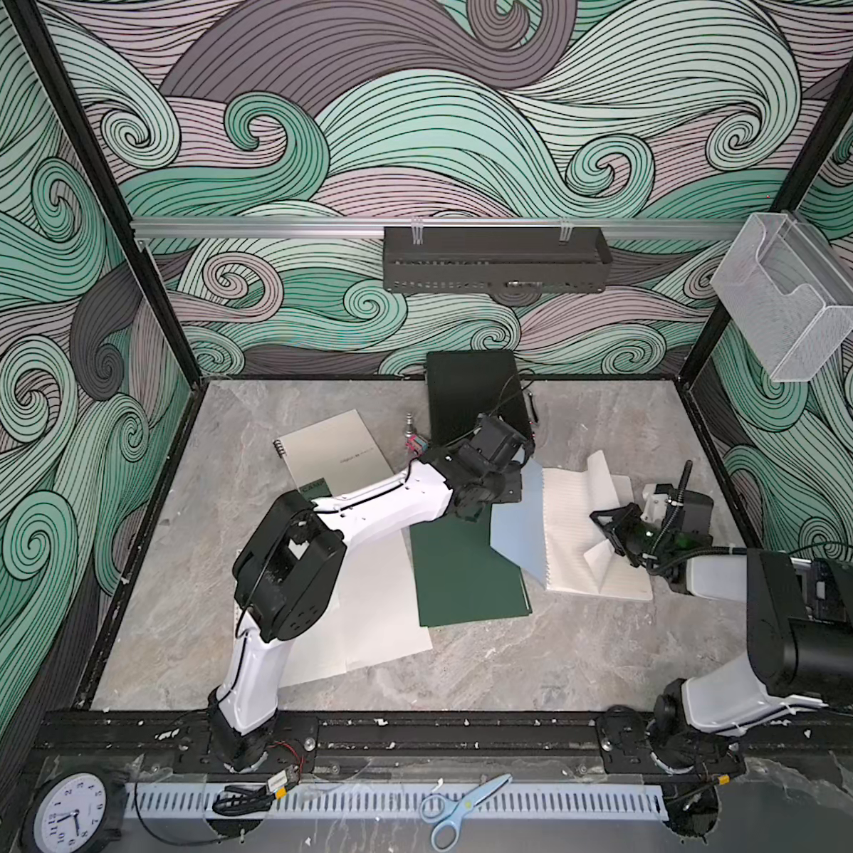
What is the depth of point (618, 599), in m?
0.890
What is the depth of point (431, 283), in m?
1.058
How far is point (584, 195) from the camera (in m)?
0.949
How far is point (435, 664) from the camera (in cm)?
82.7
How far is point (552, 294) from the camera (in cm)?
111.7
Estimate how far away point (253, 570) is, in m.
0.527
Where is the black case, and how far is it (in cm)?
(463, 385), 116.6 cm
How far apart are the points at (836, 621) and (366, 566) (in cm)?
66.0
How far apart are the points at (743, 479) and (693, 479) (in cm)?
11.9
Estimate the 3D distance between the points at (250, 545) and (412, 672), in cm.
42.2
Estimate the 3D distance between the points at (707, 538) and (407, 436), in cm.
59.2
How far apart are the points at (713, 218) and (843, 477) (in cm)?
50.9
